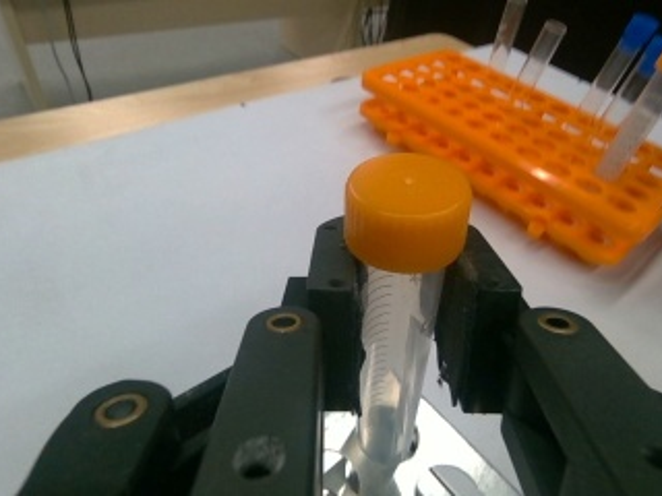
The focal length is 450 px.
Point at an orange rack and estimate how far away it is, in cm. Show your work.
Location: (452, 110)
Opposite edges: (363, 81), (658, 221)
Span in the image = √((658 − 363)² + (221 − 81)²) = 327 px
Physical span ≈ 23.5 cm
Depth = focal length × physical span / span in the image = 450 × 23.5 / 327 = 32.3 cm
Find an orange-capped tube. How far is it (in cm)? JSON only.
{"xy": [416, 230], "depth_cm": 7.8}
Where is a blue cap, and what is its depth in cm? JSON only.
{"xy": [642, 27], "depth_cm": 28.1}
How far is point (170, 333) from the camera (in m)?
0.23
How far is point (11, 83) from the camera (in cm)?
174.8
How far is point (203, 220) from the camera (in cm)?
29.5
